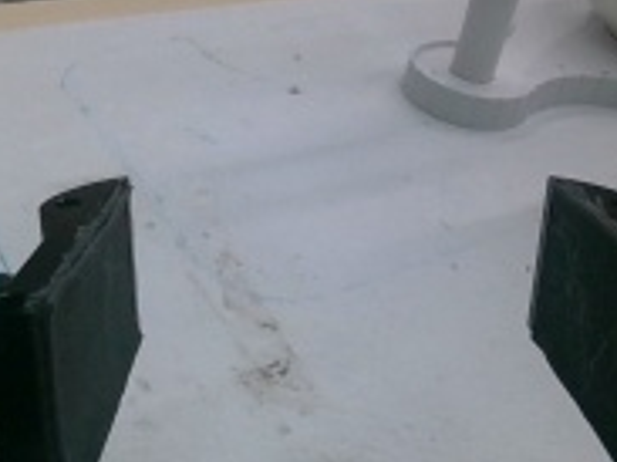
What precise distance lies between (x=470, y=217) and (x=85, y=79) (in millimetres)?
171

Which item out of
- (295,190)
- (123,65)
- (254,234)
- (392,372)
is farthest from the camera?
(123,65)

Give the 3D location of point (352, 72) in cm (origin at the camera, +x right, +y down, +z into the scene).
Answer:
(2.0, -7.5, 35.0)

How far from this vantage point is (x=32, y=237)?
0.751 ft

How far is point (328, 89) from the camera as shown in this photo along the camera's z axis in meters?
0.335

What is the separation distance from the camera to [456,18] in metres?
0.424

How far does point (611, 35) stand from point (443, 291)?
0.772 feet

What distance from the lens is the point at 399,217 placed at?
267mm

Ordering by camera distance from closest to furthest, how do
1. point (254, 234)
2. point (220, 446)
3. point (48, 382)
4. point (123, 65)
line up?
point (48, 382) → point (220, 446) → point (254, 234) → point (123, 65)

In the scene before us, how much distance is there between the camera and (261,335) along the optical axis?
0.696ft

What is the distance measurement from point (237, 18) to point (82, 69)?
9.8cm

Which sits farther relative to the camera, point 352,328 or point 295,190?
point 295,190

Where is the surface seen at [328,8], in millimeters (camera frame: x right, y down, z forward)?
(11, -124, 408)

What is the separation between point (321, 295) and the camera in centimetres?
22.9

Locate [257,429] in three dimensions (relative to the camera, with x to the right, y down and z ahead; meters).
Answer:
(-0.013, 0.051, 0.187)

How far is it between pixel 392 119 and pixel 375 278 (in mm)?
105

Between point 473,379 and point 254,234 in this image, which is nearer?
point 473,379

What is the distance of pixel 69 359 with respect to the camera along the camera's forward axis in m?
0.078

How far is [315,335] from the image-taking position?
8.48 inches

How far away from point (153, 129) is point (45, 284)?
219 mm

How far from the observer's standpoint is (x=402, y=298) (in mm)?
233

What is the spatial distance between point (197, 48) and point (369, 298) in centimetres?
17.4
